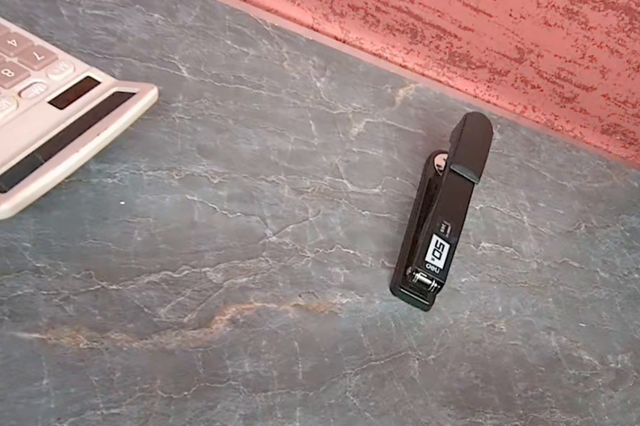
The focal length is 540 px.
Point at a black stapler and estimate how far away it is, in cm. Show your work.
Location: (451, 171)
Edge pixels: (409, 303), (471, 112)
Size in the image = √((471 − 409)² + (303 − 112)²) = 201 px
Real size ≈ 14.9 cm
Distance from the camera = focal length × real size / size in the image = 540 × 14.9 / 201 = 40.0 cm
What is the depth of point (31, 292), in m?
0.282
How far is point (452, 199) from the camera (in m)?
0.385
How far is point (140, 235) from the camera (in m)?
0.324
